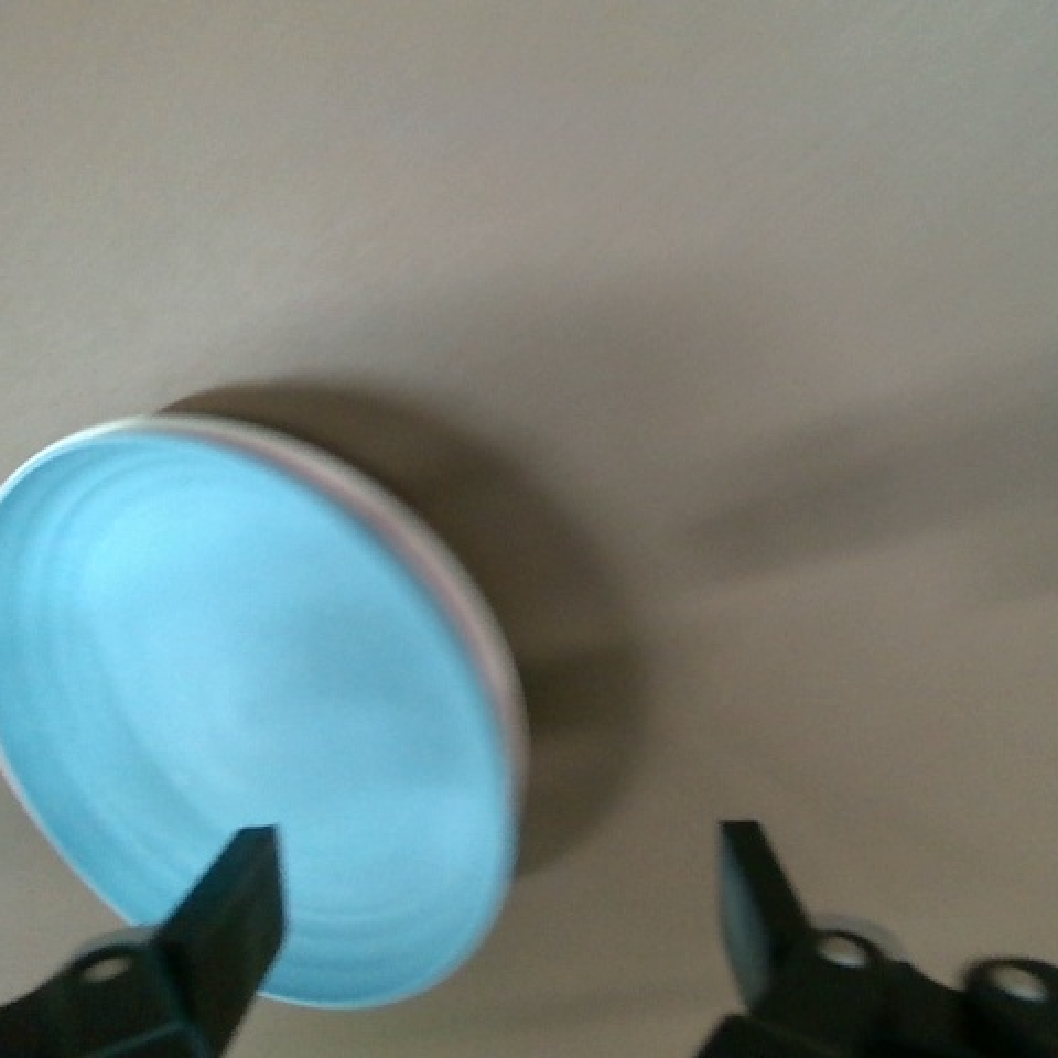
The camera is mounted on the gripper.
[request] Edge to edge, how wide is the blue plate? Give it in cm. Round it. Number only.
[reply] 20
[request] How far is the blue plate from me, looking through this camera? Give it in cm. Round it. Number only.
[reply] 28
